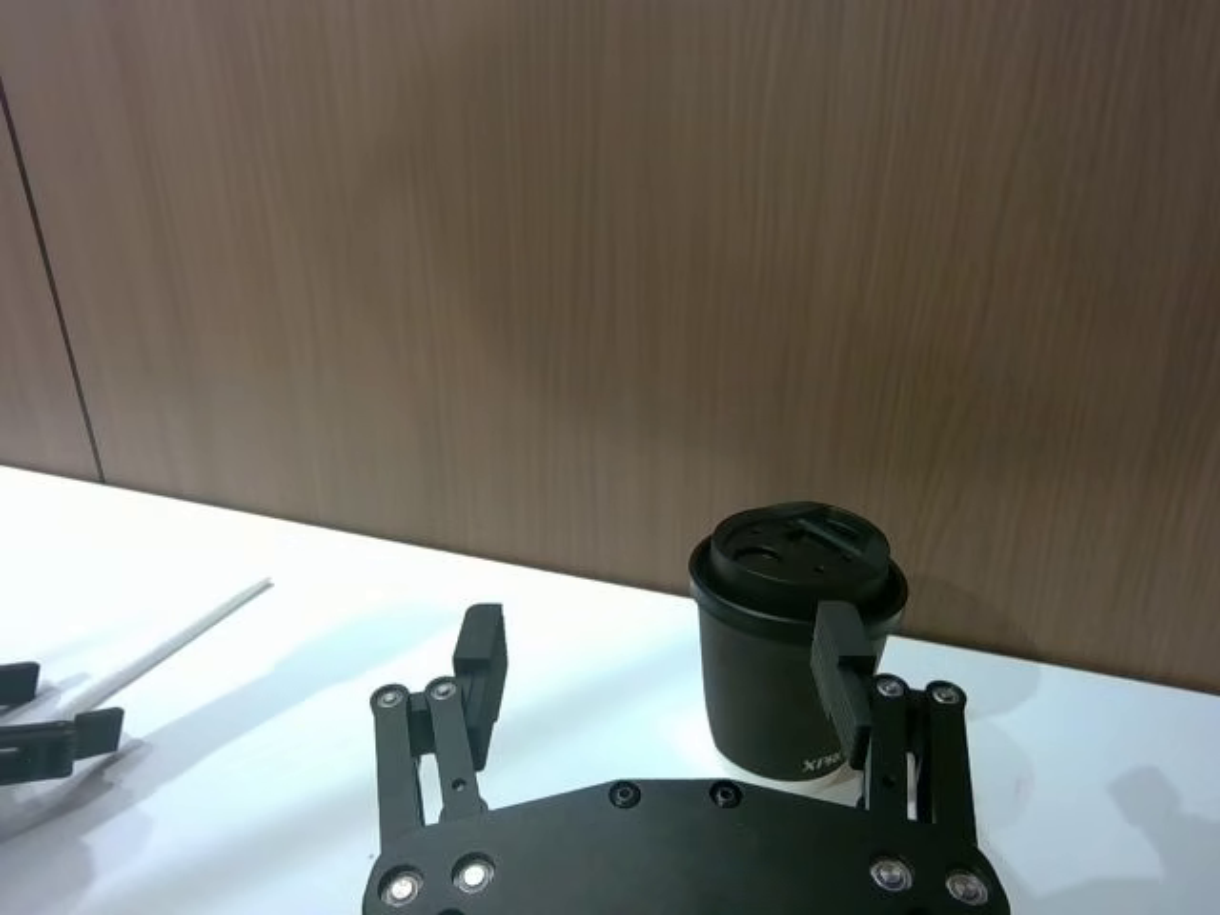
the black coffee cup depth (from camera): 11.4 inches
